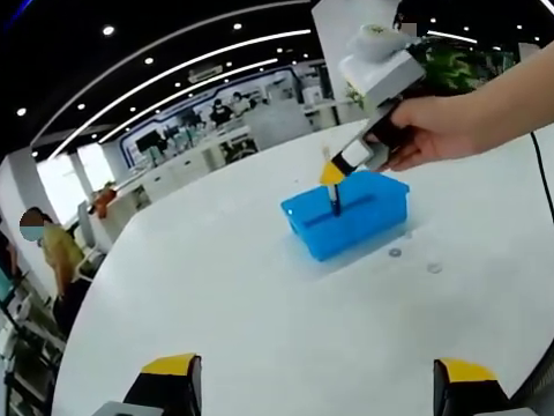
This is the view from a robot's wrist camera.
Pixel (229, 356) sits 22.8 cm from the camera.
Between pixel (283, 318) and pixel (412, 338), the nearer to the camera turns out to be pixel (412, 338).
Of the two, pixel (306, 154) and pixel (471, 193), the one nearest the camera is pixel (471, 193).
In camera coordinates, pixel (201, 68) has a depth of 469.1 cm.
